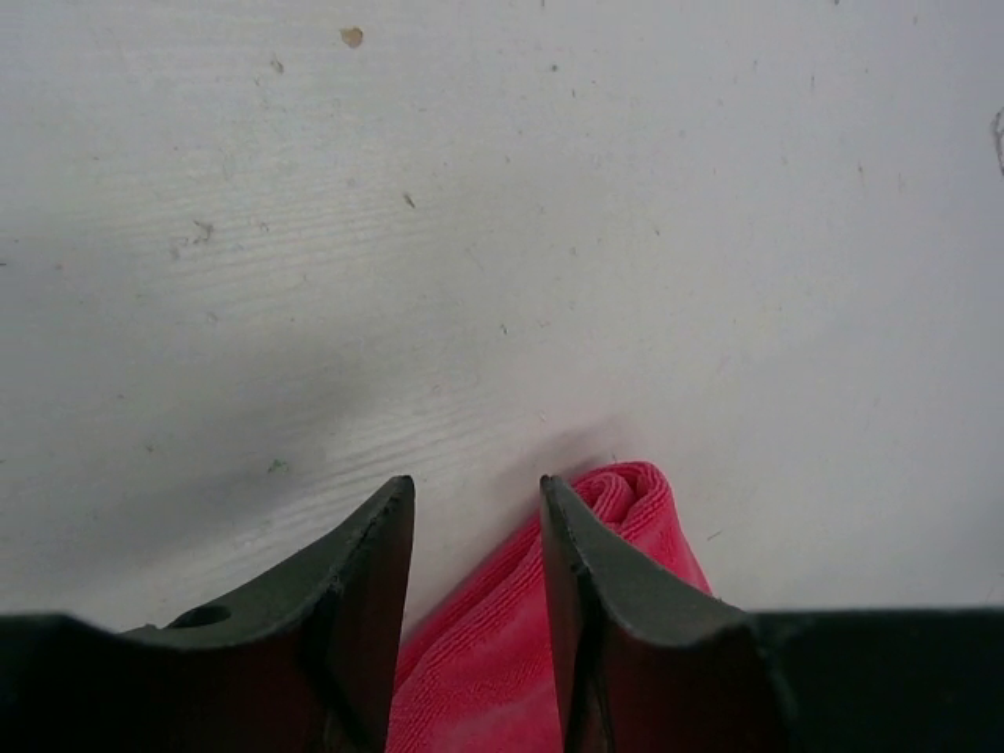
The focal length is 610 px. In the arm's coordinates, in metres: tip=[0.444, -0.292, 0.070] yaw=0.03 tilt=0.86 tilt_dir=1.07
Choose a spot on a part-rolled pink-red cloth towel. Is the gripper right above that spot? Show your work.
Part-rolled pink-red cloth towel: pixel (476, 673)
Going straight down, the gripper lands at: (392, 437)
Gap right in the picture ≈ 0.028 m
Gap up in the picture ≈ -0.089 m
Picture right, in the arm's axes = (cos(yaw), sin(yaw)) = (cos(0.03), sin(0.03)) = (1.000, 0.030)
Picture up, in the arm's axes = (-sin(yaw), cos(yaw)) = (-0.030, 1.000)
Move = gap right · picture right + gap up · picture up = 0.028 · (1.000, 0.030) + (-0.089) · (-0.030, 1.000) = (0.031, -0.088) m
Target = tip + move = (0.444, -0.292) + (0.031, -0.088) = (0.475, -0.380) m
Length of the move = √(0.031² + (-0.088)²) = 0.093 m
Lined up (within 0.02 m)? 0.093 ≥ 0.02, so no
